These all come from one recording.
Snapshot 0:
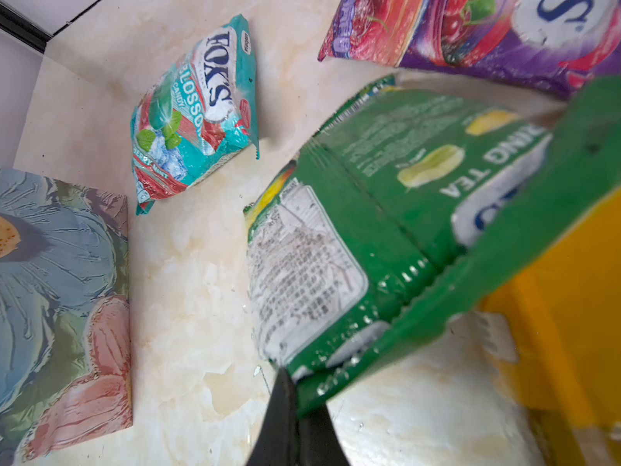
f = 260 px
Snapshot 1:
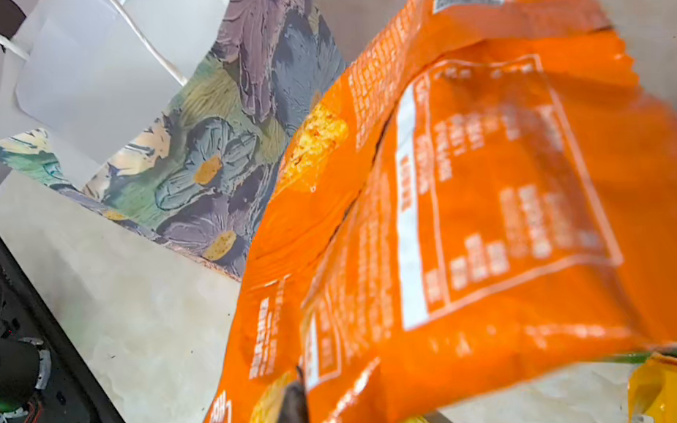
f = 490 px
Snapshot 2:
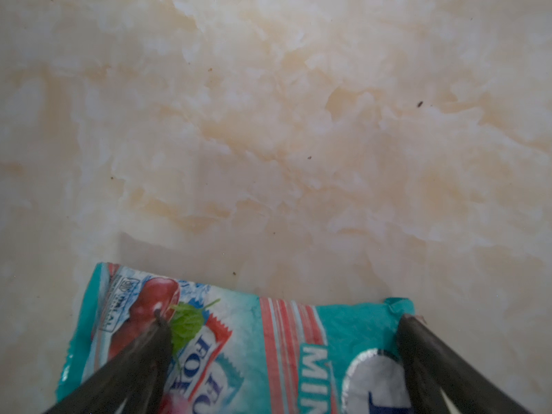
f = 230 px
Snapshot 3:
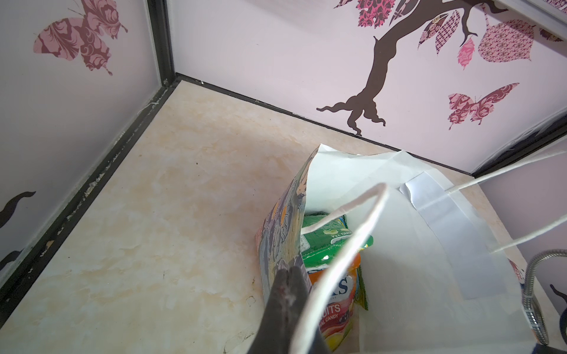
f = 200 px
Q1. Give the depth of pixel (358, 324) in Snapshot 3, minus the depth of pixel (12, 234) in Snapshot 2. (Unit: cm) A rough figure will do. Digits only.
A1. 18

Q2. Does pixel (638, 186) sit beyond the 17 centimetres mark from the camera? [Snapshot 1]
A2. no

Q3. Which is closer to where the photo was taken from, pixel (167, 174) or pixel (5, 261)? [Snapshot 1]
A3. pixel (167, 174)

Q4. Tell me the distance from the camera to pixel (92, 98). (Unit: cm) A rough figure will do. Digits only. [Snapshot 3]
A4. 37

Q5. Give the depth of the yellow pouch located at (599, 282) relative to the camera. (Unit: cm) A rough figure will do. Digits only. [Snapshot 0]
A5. 7

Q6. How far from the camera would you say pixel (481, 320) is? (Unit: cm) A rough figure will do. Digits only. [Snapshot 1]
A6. 7

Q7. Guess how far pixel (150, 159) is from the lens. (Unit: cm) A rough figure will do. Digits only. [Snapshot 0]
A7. 21

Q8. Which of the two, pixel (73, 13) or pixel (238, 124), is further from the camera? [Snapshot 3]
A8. pixel (238, 124)

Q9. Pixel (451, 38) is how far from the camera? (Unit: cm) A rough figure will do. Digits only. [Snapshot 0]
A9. 14

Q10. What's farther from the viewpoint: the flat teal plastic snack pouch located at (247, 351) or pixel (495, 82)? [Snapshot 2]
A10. pixel (495, 82)

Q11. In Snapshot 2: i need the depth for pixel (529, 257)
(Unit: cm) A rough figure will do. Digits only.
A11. 12

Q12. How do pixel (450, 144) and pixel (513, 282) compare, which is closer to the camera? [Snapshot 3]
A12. pixel (513, 282)

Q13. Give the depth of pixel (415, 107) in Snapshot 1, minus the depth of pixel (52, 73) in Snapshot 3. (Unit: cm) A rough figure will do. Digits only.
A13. -20

